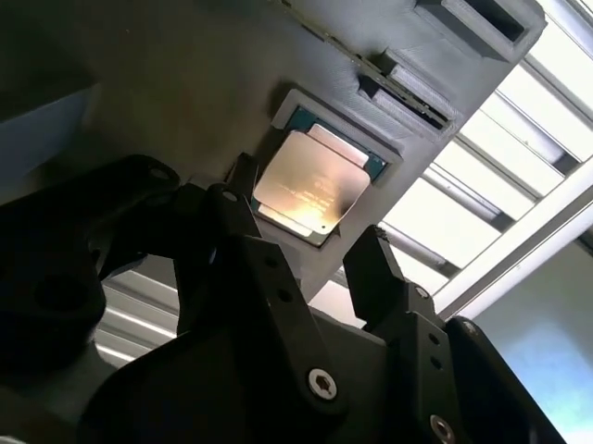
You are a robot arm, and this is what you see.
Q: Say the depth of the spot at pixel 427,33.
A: 14.2 centimetres.
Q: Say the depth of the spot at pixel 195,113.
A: 15.9 centimetres.
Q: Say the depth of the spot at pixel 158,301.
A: 22.6 centimetres.
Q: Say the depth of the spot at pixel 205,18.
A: 14.0 centimetres.
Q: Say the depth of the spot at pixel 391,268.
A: 12.7 centimetres.
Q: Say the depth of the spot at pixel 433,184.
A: 18.6 centimetres.
